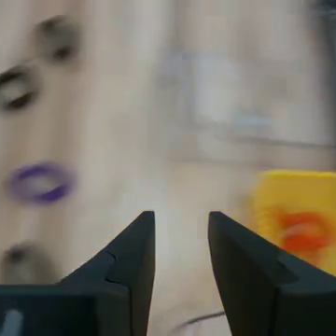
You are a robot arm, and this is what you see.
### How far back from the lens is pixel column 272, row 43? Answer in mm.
418 mm

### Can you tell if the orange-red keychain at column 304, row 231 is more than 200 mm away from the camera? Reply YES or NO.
YES

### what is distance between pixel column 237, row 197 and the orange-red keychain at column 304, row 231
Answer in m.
0.080 m

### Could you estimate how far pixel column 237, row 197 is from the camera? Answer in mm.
337 mm

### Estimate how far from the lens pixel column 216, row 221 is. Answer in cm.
9.7 cm

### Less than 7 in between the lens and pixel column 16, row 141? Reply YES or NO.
NO

